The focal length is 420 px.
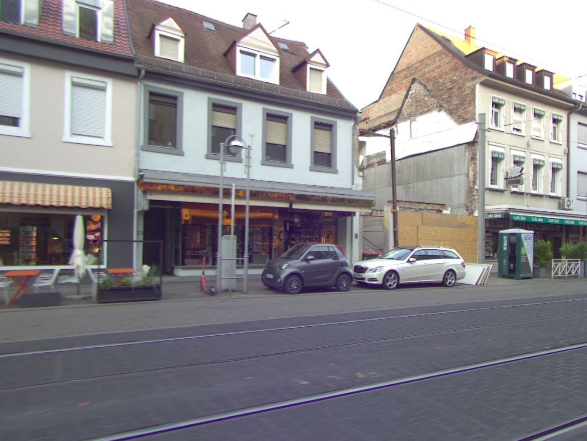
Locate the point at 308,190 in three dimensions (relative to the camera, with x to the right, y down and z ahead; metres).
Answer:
(0.58, -1.11, 16.16)

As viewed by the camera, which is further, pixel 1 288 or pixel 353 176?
pixel 353 176

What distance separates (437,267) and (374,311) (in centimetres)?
825

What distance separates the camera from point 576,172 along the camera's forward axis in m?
28.2

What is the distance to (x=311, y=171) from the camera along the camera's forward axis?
1829 cm

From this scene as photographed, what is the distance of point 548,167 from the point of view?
87.4 feet

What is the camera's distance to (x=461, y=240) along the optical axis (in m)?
22.6

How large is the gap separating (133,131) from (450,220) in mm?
15947

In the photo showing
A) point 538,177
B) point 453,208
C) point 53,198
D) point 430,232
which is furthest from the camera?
point 538,177

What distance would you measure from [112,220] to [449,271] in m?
12.4

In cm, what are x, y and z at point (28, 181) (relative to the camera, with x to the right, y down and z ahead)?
(-810, -112, 1327)

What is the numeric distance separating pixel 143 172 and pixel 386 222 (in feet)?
37.9

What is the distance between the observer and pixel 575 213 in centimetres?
2509

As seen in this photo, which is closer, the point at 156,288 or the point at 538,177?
the point at 156,288

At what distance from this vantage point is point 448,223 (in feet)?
72.3

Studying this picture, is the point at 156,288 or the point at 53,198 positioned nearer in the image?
the point at 156,288

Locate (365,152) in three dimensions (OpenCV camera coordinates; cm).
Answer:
(550, -495, 3194)

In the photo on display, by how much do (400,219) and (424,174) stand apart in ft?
22.9

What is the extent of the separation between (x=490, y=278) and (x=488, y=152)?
28.9 ft

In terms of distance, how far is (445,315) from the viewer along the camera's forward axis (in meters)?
7.80

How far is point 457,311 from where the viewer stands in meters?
8.33

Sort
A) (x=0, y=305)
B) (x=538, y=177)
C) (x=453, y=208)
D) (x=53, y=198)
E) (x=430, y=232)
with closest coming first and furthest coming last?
1. (x=0, y=305)
2. (x=53, y=198)
3. (x=430, y=232)
4. (x=453, y=208)
5. (x=538, y=177)

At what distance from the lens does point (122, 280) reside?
10766mm
